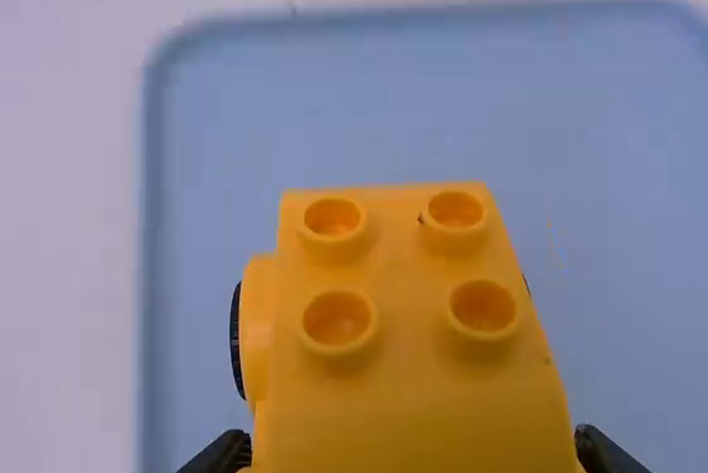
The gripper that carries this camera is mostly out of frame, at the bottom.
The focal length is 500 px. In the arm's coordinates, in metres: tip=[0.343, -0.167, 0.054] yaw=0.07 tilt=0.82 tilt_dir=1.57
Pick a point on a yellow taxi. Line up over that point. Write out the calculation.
Yellow taxi: pixel (419, 434)
Where the gripper would land: (410, 457)
Gap right in the picture: about -0.001 m
Gap up in the picture: about 0.002 m
Picture right, in the arm's axes = (cos(yaw), sin(yaw)) = (cos(0.07), sin(0.07)) = (0.998, 0.070)
Picture up, in the arm's axes = (-sin(yaw), cos(yaw)) = (-0.070, 0.998)
Move = gap right * picture right + gap up * picture up = -0.001 * (0.998, 0.070) + 0.002 * (-0.070, 0.998) = (-0.001, 0.002) m
Goal = tip + move = (0.343, -0.167) + (-0.001, 0.002) = (0.342, -0.165) m
Length of the move = sqrt((-0.001)^2 + 0.002^2) = 0.002 m
Lined up already (within 0.02 m)? 0.002 < 0.02, so yes
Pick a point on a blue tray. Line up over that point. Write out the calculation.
Blue tray: pixel (632, 192)
Where the gripper would land: (410, 457)
Gap right in the picture: about 0.109 m
Gap up in the picture: about 0.114 m
Picture right, in the arm's axes = (cos(yaw), sin(yaw)) = (cos(0.07), sin(0.07)) = (0.998, 0.070)
Picture up, in the arm's axes = (-sin(yaw), cos(yaw)) = (-0.070, 0.998)
Move = gap right * picture right + gap up * picture up = 0.109 * (0.998, 0.070) + 0.114 * (-0.070, 0.998) = (0.101, 0.121) m
Goal = tip + move = (0.343, -0.167) + (0.101, 0.121) = (0.444, -0.046) m
Length of the move = sqrt(0.101^2 + 0.121^2) = 0.158 m
Lined up already (within 0.02 m)? 0.158 >= 0.02, so no
